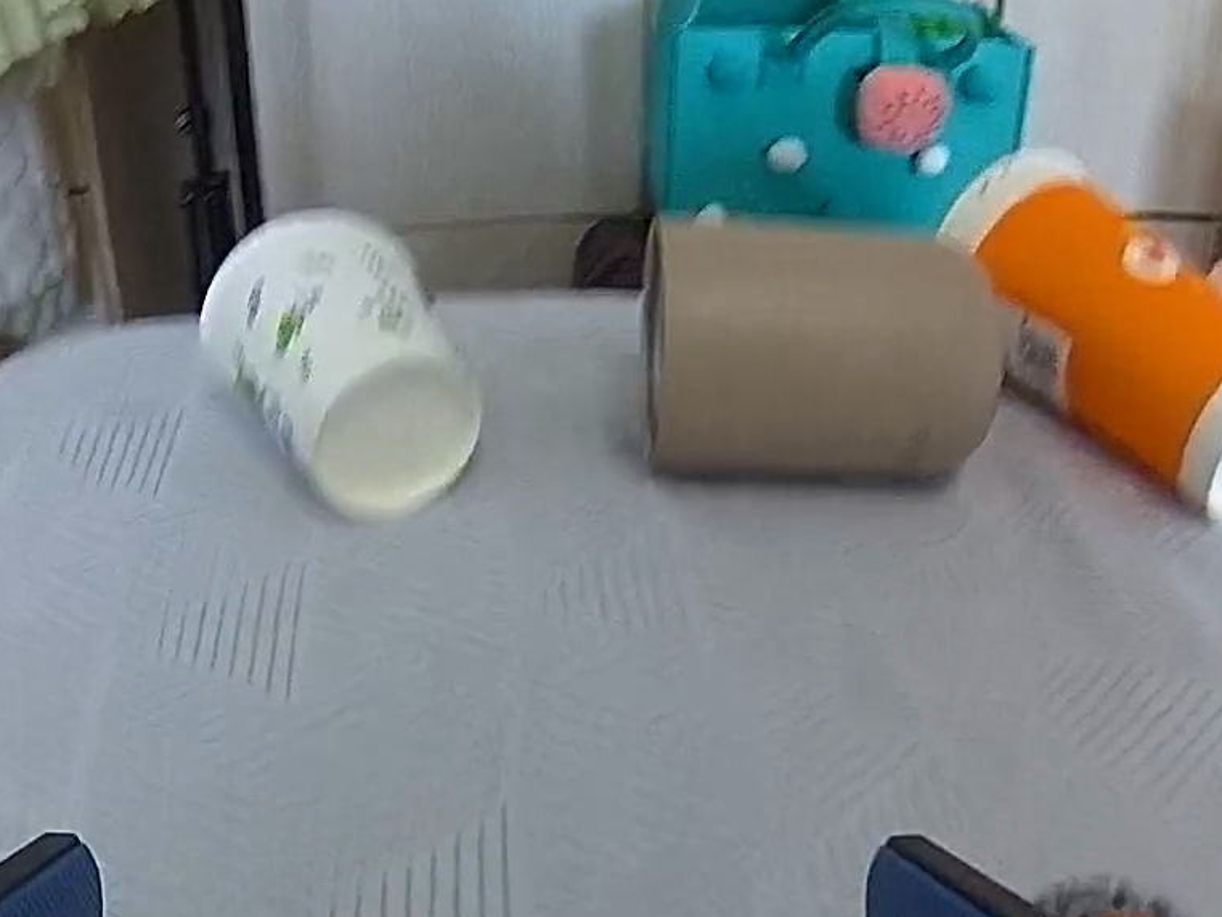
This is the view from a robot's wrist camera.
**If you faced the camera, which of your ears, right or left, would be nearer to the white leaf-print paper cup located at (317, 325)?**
right

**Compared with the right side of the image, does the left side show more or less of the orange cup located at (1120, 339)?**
less

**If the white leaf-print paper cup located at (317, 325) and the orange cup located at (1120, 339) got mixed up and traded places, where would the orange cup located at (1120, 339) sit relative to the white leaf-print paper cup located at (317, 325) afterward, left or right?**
left

